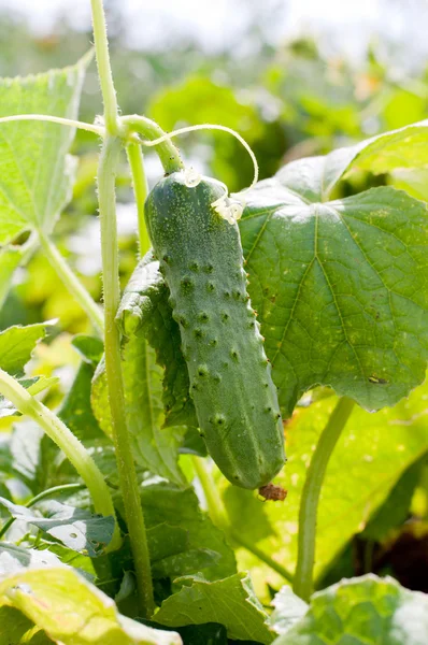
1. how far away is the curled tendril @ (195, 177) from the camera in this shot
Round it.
Approximately 0.45 metres
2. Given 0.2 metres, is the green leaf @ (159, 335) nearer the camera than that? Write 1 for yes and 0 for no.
0
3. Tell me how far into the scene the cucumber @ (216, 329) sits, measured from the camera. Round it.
Approximately 0.44 metres
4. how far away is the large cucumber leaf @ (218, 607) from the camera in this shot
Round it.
Approximately 0.45 metres
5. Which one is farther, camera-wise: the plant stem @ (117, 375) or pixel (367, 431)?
Pixel (367, 431)
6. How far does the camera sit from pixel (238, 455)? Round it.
Approximately 0.44 metres
